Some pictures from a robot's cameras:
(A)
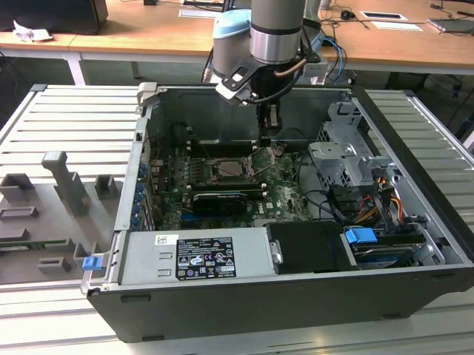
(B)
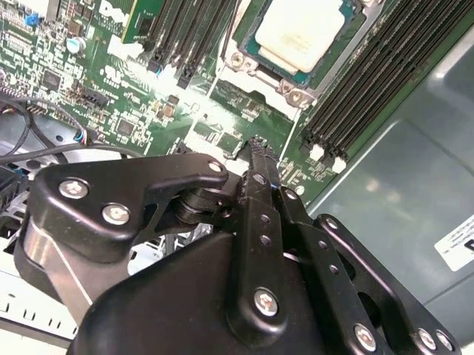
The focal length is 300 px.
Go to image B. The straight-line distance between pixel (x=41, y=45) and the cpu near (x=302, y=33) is 6.7 in.
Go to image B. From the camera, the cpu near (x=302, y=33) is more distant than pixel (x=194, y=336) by 4.8 in.
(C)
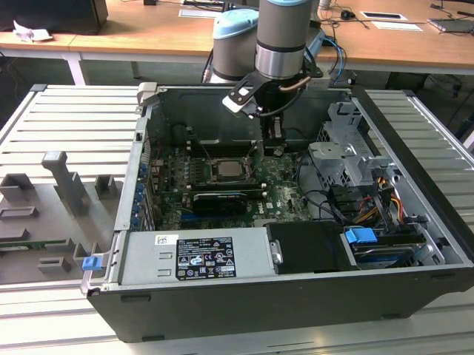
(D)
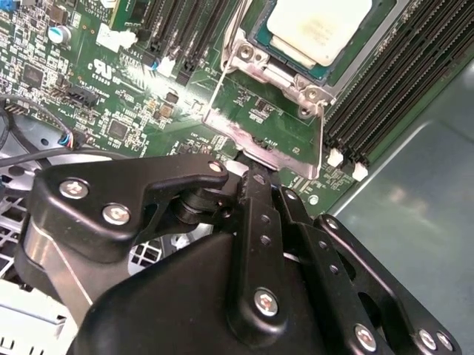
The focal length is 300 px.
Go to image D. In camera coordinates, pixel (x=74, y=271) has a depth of 2.5 in.
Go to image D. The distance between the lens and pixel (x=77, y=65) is 6.9 in.
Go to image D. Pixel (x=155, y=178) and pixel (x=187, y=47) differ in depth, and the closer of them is pixel (x=155, y=178).
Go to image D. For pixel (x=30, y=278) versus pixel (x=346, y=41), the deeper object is pixel (x=346, y=41).
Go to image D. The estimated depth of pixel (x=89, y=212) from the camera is 2.6 in.
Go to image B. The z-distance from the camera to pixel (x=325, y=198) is 9.5 in.
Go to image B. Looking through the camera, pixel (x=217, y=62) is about 7.7 in away.
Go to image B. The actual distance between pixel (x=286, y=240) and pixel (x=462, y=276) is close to 3.2 in.
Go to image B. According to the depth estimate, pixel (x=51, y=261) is 2.6 in from the camera.
